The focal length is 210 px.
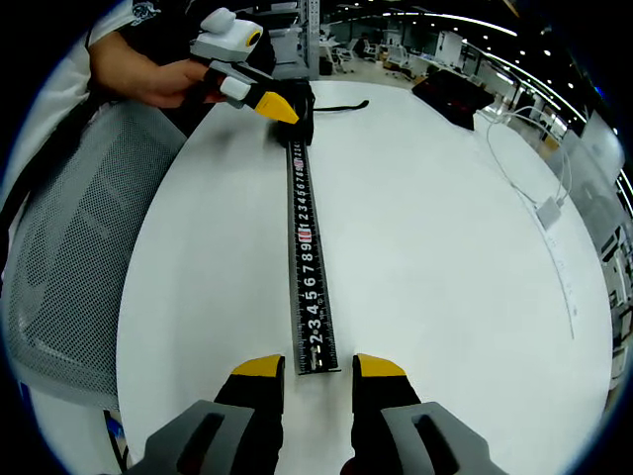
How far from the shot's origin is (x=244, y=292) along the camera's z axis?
0.511 ft

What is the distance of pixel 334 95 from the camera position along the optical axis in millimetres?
363

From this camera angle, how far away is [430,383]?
0.122m

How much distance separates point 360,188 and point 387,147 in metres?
0.102

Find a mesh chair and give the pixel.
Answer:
(69, 247)

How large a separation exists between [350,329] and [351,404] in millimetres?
57

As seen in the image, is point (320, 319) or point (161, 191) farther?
point (161, 191)

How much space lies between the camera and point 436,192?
0.217m

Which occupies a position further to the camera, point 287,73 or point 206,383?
point 287,73

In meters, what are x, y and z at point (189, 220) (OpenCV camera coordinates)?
(-0.139, -0.034, 0.190)

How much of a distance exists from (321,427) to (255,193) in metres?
0.220

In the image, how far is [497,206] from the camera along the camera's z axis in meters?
0.217

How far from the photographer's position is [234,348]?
0.134 metres

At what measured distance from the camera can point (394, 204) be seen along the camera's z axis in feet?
0.668

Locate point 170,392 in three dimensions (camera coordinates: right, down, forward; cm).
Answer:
(-12.2, 11.5, 10.9)

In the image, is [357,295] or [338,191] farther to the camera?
[338,191]

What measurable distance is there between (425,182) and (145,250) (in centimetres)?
33.6

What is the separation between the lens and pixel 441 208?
0.205 metres
